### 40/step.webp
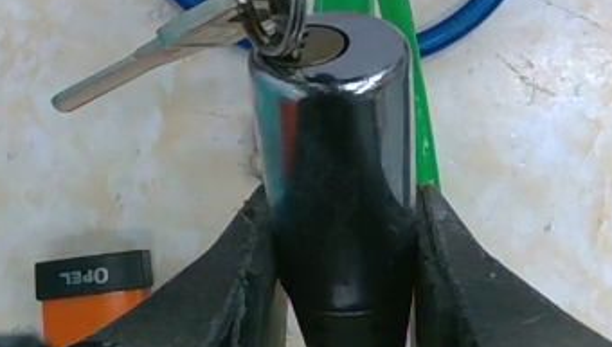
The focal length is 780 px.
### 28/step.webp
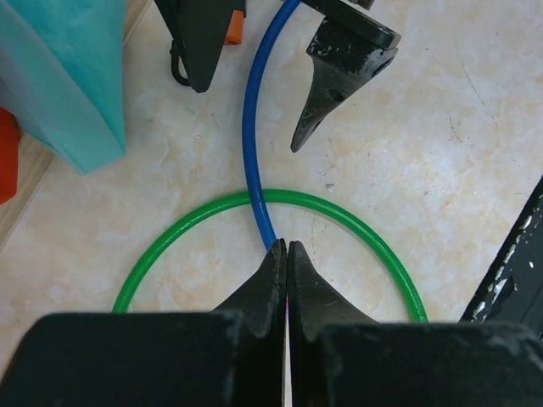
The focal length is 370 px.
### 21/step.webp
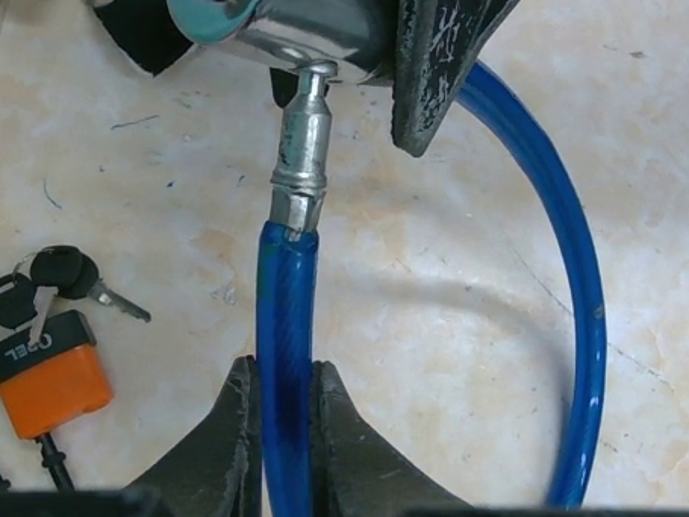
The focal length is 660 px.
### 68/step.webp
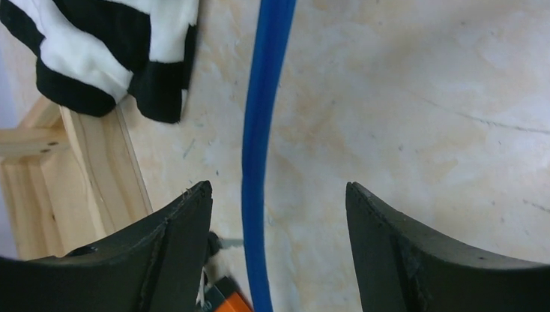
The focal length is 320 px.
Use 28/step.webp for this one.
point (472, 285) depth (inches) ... 12.9
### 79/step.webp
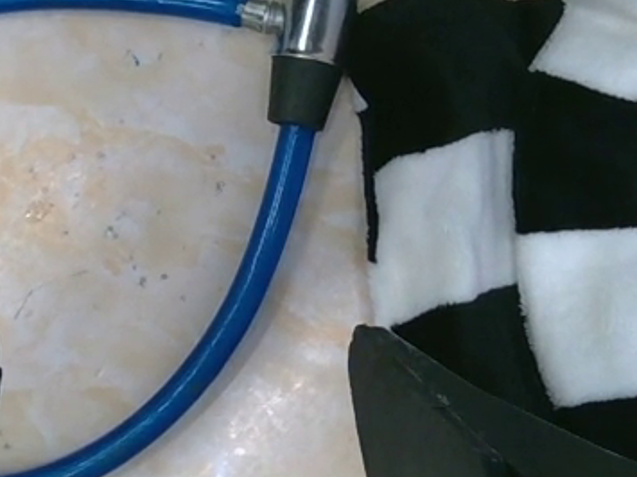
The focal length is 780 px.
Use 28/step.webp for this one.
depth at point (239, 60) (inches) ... 13.5
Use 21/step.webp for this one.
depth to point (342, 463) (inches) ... 3.5
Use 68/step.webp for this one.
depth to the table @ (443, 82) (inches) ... 6.7
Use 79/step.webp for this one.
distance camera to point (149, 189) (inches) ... 10.5
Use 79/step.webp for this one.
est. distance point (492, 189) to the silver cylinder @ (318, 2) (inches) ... 3.3
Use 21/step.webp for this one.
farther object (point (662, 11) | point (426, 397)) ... point (662, 11)
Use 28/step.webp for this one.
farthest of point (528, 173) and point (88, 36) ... point (528, 173)
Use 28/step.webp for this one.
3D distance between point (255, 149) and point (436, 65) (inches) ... 7.5
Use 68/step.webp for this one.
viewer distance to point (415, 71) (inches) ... 7.0
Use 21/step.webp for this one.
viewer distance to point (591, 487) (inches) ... 11.3
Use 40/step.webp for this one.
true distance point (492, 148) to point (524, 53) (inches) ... 1.9
